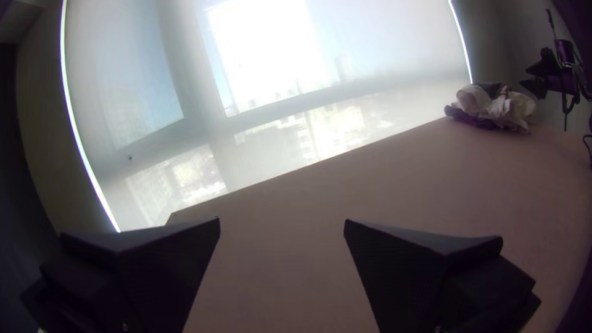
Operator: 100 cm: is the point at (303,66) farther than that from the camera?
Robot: No
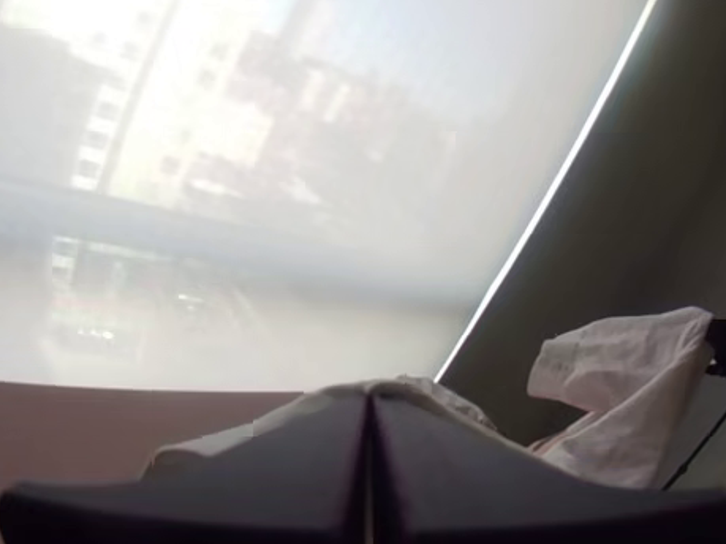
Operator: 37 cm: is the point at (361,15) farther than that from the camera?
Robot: Yes
